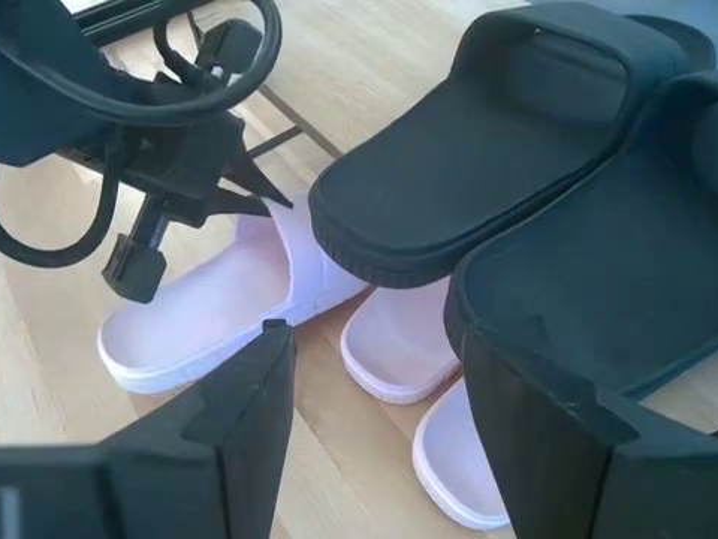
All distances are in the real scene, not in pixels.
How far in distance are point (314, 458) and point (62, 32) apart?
0.270 metres

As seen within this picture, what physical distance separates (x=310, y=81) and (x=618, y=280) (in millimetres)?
222

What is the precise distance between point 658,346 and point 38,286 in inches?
17.61

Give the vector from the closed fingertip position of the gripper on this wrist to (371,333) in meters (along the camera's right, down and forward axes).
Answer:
(0.002, 0.027, 0.243)

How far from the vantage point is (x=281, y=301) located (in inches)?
13.77

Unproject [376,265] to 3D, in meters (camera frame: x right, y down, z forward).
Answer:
(0.007, -0.002, 0.195)

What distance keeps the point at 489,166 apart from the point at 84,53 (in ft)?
0.622

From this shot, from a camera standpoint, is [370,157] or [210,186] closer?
[370,157]

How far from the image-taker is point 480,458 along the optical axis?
11.64 inches

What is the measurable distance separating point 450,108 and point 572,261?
10.3 centimetres

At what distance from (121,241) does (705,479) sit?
31.7 cm

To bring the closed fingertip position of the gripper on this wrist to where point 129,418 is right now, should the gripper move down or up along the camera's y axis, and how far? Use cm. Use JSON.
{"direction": "down", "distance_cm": 8.6}

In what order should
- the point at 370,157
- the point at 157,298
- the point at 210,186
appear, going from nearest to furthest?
the point at 370,157, the point at 210,186, the point at 157,298

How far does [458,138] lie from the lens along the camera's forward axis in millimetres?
237

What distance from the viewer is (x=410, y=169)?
0.223 meters

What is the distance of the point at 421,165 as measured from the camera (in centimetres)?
22.5

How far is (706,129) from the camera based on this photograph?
0.684ft

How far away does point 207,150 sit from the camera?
27.0 centimetres

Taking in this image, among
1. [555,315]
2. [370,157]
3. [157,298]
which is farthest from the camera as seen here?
[157,298]

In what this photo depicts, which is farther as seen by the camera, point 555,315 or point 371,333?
point 371,333

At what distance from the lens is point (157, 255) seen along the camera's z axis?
29.7 cm

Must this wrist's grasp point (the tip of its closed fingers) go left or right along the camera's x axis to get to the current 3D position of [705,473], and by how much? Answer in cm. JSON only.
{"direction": "right", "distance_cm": 2.7}

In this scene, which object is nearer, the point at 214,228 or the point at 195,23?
the point at 214,228

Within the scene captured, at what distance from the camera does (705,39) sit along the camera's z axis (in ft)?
0.850

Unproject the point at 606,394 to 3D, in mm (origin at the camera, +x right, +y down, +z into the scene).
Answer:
(37, 19, 75)

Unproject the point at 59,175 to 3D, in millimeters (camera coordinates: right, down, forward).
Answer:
(-310, -97, 488)

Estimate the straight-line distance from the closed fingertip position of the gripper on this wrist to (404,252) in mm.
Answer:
85
